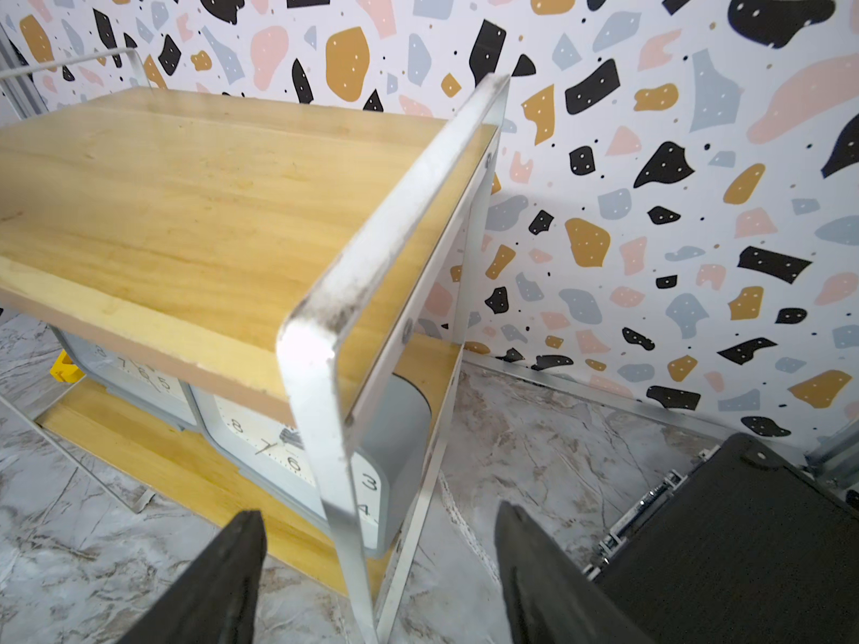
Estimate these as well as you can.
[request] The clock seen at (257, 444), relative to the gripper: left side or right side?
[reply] Left.
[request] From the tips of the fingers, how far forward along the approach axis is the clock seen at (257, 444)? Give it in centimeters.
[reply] 11.7cm.
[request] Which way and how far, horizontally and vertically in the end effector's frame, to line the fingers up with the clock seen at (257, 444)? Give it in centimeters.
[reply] Left by 8.4cm / down by 8.8cm.
